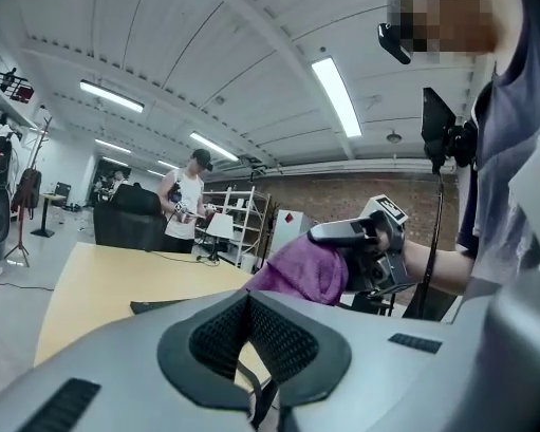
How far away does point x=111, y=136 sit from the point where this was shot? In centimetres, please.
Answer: ~313 cm.
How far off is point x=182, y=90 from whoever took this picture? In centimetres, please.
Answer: ~188 cm.
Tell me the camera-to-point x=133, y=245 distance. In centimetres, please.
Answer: ~81 cm.
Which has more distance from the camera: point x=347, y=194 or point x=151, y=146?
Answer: Point x=151, y=146.
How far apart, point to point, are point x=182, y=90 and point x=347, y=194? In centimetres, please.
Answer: ~347 cm.
